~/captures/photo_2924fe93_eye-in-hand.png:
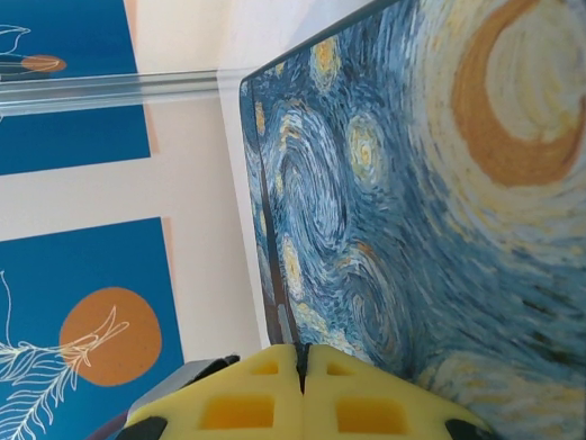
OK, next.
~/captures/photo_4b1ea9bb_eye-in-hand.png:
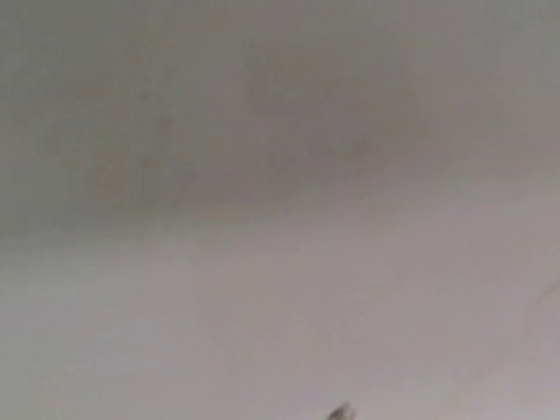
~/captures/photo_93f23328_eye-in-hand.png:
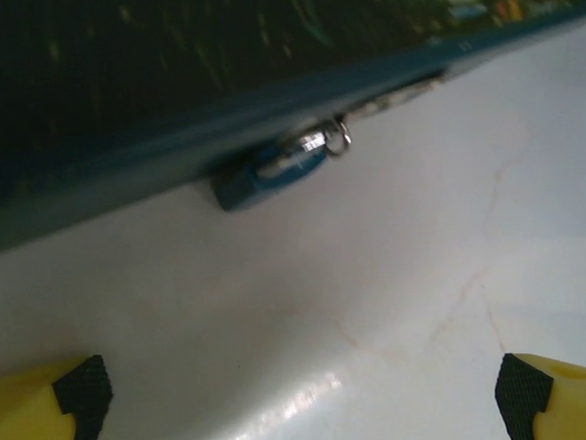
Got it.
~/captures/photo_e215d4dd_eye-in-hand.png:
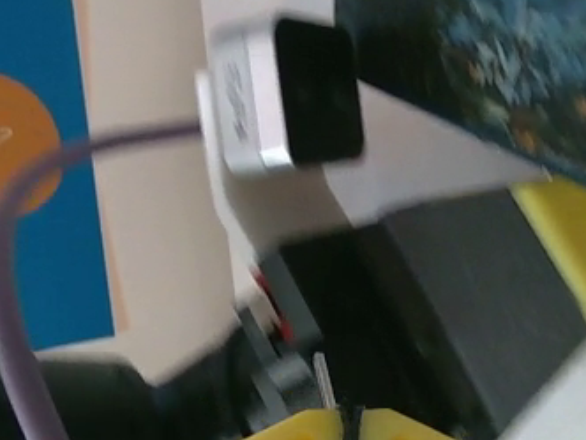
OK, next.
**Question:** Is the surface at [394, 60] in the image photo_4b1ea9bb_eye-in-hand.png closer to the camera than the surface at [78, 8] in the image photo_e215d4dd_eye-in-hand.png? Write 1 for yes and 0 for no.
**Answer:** 1

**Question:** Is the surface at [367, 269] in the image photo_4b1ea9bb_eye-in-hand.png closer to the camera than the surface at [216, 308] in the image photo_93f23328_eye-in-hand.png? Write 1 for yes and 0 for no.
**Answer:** 0

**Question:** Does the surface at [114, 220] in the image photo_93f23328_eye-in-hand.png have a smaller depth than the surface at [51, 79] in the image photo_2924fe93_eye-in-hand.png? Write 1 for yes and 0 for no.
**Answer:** 1

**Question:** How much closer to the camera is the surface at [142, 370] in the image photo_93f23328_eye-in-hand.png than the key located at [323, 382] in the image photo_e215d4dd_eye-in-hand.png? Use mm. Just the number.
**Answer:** 57

